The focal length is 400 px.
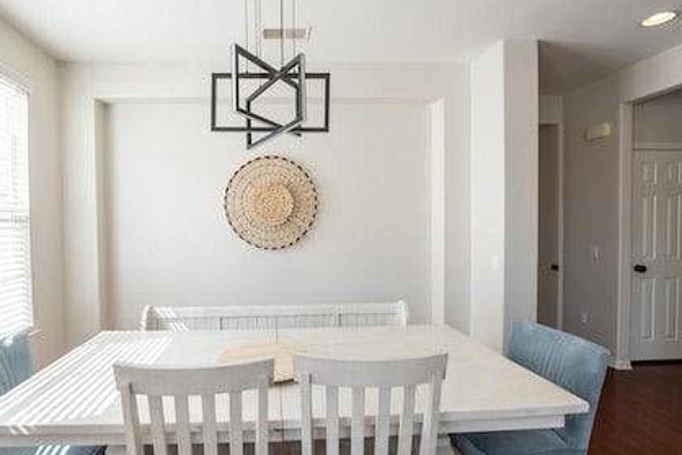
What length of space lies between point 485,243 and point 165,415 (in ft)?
8.70

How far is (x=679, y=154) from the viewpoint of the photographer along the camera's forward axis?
162 inches

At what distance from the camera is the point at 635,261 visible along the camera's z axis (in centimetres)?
401

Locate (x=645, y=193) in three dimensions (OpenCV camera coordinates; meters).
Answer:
(2.64, -0.30, 4.04)

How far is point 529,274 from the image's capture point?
308cm

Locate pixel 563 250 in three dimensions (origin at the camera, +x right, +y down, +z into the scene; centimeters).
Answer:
(220, 24, 447)

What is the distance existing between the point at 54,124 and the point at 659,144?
202 inches

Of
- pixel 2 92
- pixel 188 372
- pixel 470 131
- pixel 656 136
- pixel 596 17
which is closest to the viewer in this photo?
pixel 188 372

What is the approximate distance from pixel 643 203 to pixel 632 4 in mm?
2024

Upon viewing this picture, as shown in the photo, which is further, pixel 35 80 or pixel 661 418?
pixel 661 418

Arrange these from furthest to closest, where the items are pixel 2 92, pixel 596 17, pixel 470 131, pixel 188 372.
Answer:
pixel 470 131 → pixel 596 17 → pixel 2 92 → pixel 188 372

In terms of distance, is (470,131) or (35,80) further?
(470,131)

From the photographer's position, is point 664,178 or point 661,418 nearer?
point 661,418

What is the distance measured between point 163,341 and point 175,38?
1993mm

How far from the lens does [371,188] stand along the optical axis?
3393 millimetres

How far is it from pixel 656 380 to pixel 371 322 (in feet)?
8.45

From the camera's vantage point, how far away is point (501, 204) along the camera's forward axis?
305 centimetres

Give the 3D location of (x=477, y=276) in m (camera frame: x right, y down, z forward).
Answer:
(1.02, 0.39, 3.33)

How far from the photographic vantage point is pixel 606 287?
159 inches

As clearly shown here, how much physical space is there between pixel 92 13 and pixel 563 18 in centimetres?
291

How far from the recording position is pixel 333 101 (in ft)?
10.7

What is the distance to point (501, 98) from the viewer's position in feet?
10.0

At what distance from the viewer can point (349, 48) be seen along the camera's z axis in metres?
2.93
